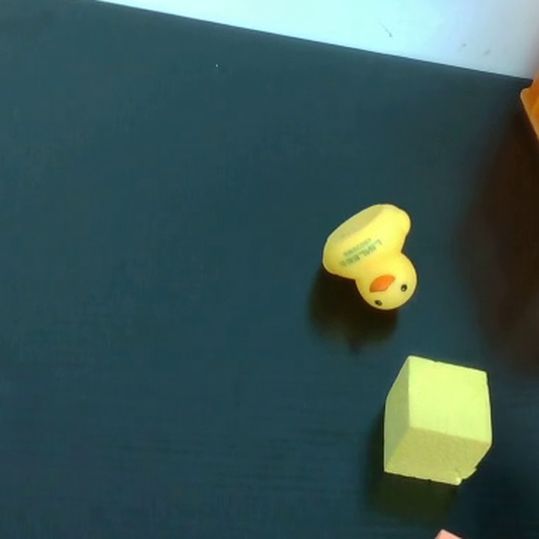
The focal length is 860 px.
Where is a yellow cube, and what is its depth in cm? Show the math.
Pixel: (437, 407)
Edges: (428, 478), (449, 365)
Size in pixels = sqrt((449 - 428)^2 + (478 - 365)^2) = 115 px
Real size: about 4.9 cm
Distance = focal length * real size / size in pixels = 860 * 4.9 / 115 = 36.6 cm
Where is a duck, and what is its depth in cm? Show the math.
Pixel: (364, 246)
Edges: (343, 223), (415, 280)
Size in pixels = sqrt((415 - 343)^2 + (280 - 223)^2) = 92 px
Real size: about 4.8 cm
Distance = focal length * real size / size in pixels = 860 * 4.8 / 92 = 44.9 cm
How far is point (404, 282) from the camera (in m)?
0.43
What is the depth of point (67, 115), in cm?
48.8
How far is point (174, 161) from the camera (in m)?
0.48
